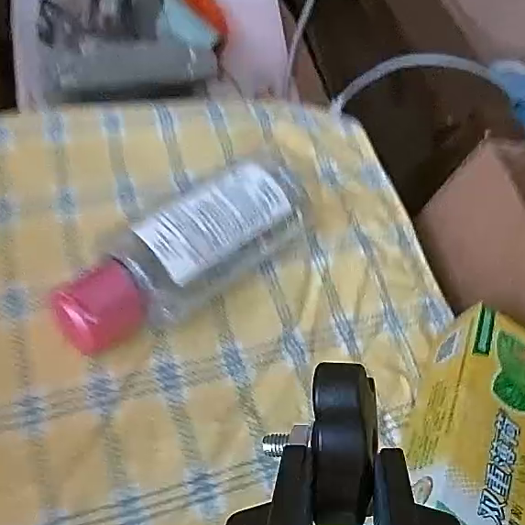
Q1. Does the width of the bottle located at <199, 243> exceed 3 cm?
A1. yes

Q2. I need to know which is nearer the camera, the box located at <519, 222> or the bottle located at <199, 243>.
A2. the bottle

Q3. Between the bottle located at <199, 243> and the box located at <519, 222>, how far is it (centimeters)? A rough figure will do.
A3. 16 cm

